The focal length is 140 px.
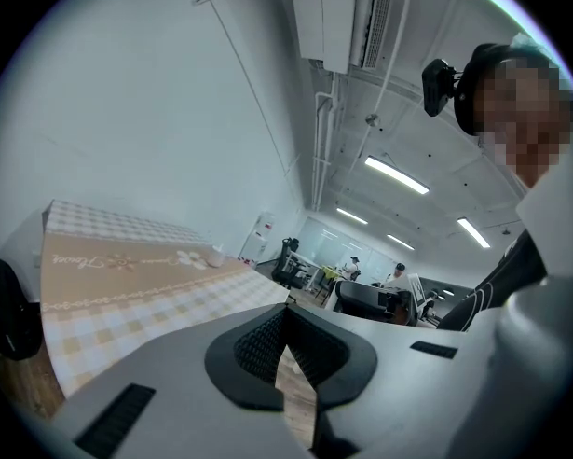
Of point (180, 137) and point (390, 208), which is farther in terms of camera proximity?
point (390, 208)

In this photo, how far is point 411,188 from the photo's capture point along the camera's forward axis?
2812mm

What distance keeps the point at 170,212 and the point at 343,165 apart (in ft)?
13.621

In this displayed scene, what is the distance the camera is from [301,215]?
508.6cm

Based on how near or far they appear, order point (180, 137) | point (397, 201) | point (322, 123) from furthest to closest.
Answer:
point (397, 201), point (322, 123), point (180, 137)

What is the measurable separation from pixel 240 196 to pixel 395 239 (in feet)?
17.507

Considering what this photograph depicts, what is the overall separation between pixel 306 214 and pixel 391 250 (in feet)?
11.377

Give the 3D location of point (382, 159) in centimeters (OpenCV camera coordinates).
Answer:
(212.1, -157.3, 259.2)

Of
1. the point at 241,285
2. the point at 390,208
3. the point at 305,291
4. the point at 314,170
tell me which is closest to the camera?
the point at 241,285

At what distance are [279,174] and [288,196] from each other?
960 mm

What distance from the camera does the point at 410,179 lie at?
175.7cm

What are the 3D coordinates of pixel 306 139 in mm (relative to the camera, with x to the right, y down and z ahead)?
(436, -1922, 2702)

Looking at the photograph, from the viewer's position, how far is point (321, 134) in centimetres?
194.9

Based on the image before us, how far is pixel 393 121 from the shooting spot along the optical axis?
1.695 meters

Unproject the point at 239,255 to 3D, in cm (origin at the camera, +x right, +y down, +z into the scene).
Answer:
(-80.0, 43.9, 232.2)

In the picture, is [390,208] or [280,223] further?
[390,208]

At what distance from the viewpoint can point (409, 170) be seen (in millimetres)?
2361

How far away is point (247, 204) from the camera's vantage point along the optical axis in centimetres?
191.5

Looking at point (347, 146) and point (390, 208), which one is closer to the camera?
point (347, 146)

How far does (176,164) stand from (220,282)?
880 mm

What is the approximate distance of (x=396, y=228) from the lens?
14.792 feet

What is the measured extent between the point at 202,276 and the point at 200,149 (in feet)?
3.175

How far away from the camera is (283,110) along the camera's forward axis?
61.33 inches
